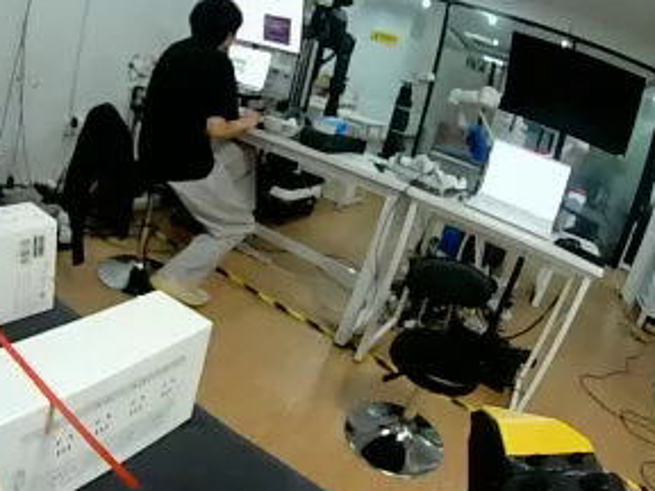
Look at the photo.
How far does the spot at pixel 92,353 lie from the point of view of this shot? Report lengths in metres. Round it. 0.28 metres
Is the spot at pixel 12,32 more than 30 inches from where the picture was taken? yes
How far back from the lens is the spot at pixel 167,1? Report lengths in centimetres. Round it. 297 centimetres
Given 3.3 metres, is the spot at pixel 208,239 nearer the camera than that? yes
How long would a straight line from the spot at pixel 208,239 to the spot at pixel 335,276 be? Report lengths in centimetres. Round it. 80 centimetres
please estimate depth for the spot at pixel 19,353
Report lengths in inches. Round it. 10 inches
